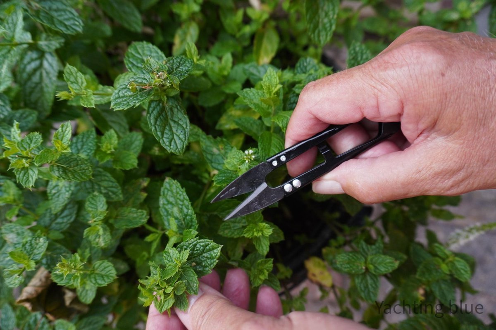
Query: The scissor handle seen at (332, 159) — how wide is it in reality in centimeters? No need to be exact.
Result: 2 centimeters
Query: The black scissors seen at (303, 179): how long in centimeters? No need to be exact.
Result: 10 centimeters
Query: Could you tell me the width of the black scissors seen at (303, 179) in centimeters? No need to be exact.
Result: 2 centimeters
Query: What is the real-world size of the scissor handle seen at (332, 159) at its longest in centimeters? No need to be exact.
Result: 7 centimeters
